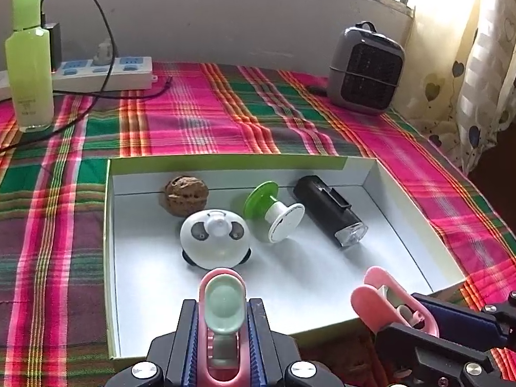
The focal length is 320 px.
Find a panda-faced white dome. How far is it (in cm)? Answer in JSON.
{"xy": [216, 237], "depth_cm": 19.7}
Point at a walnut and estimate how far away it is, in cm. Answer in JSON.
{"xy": [184, 195], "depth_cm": 21.3}
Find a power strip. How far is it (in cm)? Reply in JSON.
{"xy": [103, 72], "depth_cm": 35.5}
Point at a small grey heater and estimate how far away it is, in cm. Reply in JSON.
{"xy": [365, 70], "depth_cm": 39.2}
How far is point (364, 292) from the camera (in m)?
0.13
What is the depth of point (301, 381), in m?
0.07
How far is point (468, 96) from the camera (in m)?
0.46
